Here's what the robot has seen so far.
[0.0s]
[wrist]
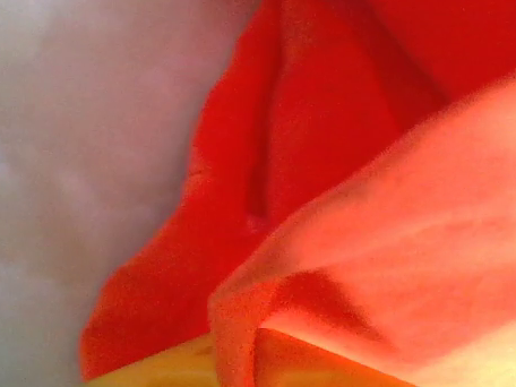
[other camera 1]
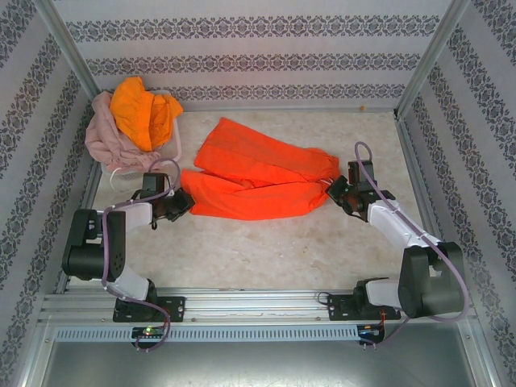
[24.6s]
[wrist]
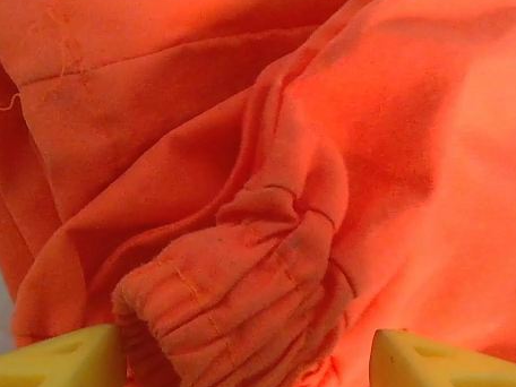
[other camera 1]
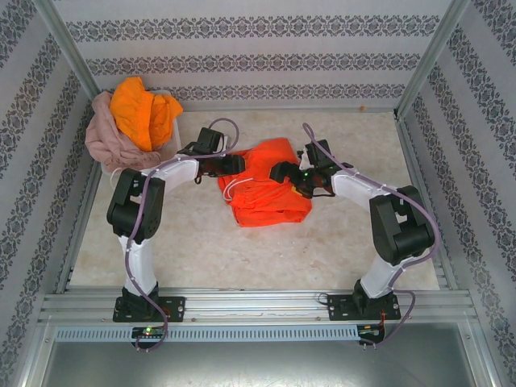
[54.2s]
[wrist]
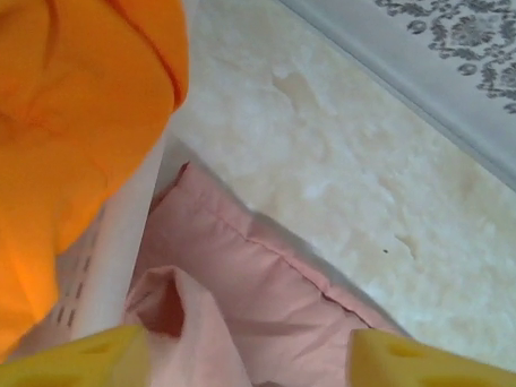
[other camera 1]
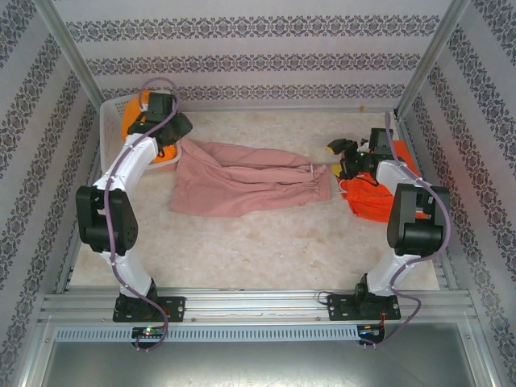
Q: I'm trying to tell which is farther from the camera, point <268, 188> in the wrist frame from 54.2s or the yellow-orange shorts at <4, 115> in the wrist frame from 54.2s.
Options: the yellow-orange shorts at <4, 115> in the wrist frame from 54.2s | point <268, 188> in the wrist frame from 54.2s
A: point <268, 188> in the wrist frame from 54.2s
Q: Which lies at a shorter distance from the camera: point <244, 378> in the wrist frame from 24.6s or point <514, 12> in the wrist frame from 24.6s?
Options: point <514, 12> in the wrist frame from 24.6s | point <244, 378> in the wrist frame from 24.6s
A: point <244, 378> in the wrist frame from 24.6s
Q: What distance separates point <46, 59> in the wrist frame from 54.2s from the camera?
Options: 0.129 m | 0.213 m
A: 0.129 m
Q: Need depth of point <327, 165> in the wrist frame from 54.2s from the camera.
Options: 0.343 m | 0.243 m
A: 0.343 m
